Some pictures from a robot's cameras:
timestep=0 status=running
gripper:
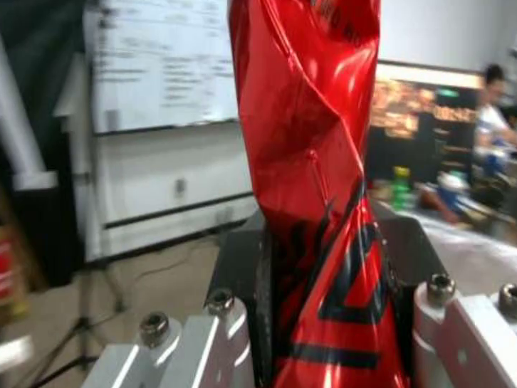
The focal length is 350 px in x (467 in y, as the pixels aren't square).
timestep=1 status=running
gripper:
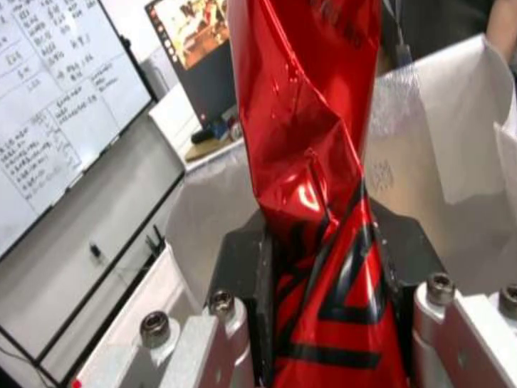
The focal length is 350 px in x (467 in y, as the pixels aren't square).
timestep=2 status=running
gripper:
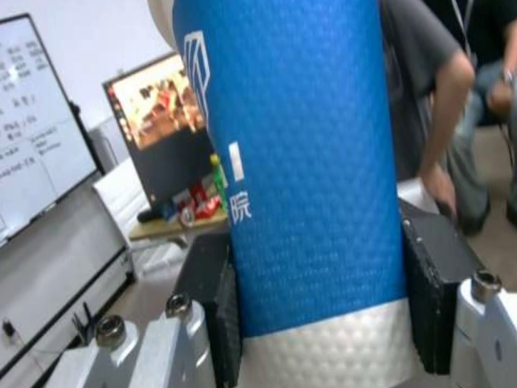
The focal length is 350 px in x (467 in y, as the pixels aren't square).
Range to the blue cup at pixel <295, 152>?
0.3ft

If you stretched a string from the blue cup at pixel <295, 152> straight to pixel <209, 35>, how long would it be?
0.1ft

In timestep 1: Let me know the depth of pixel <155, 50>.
9.3ft

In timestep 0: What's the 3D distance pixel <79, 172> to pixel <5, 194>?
1.3ft

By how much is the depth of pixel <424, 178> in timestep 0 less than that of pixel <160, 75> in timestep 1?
4.8ft

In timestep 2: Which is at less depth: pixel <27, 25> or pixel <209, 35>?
Pixel <209, 35>

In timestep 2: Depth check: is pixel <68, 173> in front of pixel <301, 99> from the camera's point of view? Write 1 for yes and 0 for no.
0

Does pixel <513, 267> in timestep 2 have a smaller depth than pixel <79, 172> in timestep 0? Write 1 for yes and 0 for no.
1

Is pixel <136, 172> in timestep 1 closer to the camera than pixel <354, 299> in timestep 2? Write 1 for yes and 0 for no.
0

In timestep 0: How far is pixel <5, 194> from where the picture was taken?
7.2ft

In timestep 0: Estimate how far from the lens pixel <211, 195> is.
9.9ft

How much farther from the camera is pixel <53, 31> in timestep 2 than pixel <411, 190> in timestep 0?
3.9ft

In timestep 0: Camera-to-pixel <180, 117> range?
8.2ft

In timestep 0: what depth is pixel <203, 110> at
8.5ft

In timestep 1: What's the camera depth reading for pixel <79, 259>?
8.3ft

